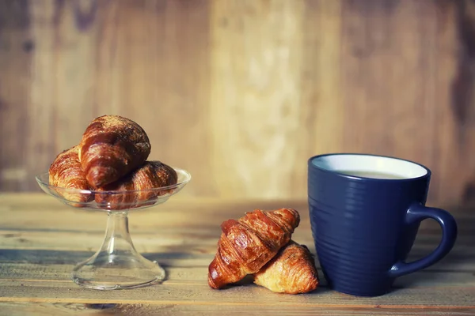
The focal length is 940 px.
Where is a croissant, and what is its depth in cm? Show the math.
Pixel: (250, 244)
Opposite edges: (208, 279), (294, 209)
Span in pixels = sqrt((294 - 208)^2 + (279 - 209)^2) = 111 px
True span ≈ 8.3 cm
Distance = focal length * true span / span in pixels = 940 * 8.3 / 111 = 70.3 cm
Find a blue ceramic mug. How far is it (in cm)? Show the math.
Pixel: (370, 220)
Opposite edges: (343, 153), (392, 283)
Span in pixels = sqrt((392 - 343)^2 + (283 - 153)^2) = 139 px
True span ≈ 10.3 cm
Distance = focal length * true span / span in pixels = 940 * 10.3 / 139 = 69.7 cm
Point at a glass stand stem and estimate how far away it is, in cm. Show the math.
Pixel: (117, 261)
Opposite edges: (72, 272), (156, 262)
Span in pixels = sqrt((156 - 72)^2 + (272 - 262)^2) = 85 px
True span ≈ 6.8 cm
Distance = focal length * true span / span in pixels = 940 * 6.8 / 85 = 75.2 cm
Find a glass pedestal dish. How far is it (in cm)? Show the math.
Pixel: (117, 235)
Opposite edges: (111, 192), (122, 288)
Span in pixels = sqrt((122 - 111)^2 + (288 - 192)^2) = 97 px
True span ≈ 7.7 cm
Distance = focal length * true span / span in pixels = 940 * 7.7 / 97 = 74.6 cm
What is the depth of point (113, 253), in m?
0.778
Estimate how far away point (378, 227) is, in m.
0.693
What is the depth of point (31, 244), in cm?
82.4
